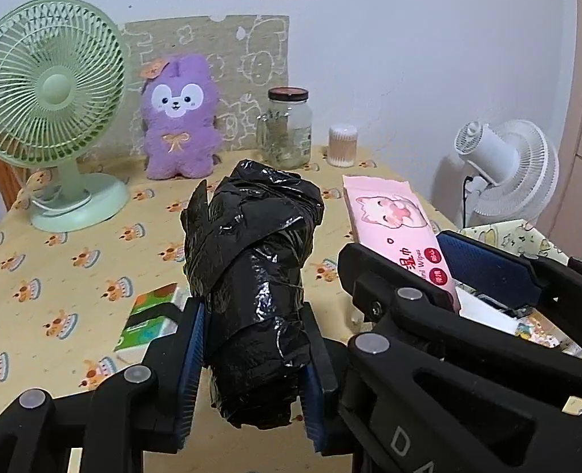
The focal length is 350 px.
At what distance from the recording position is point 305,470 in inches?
8.39

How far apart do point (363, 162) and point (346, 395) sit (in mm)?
665

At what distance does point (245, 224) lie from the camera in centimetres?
11.6

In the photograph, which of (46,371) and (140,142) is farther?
(140,142)

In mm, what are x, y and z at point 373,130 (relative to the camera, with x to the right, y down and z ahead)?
(201, -248, 795)

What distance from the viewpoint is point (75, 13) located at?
292mm

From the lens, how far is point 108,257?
399 millimetres

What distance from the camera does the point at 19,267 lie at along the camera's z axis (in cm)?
36.2

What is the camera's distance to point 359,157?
27.98 inches

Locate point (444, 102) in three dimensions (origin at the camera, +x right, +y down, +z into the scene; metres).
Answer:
(0.412, -0.339, 0.812)

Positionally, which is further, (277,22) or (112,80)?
(277,22)

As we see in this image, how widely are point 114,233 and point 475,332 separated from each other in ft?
1.542

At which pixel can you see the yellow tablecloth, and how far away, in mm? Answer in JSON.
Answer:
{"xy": [24, 292], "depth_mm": 325}

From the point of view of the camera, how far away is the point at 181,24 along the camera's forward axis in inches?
21.57

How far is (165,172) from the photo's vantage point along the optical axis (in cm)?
58.4

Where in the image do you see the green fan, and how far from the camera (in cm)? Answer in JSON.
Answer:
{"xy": [47, 104], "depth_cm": 31.0}

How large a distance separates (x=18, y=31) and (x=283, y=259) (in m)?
0.403

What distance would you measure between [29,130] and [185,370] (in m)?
0.395
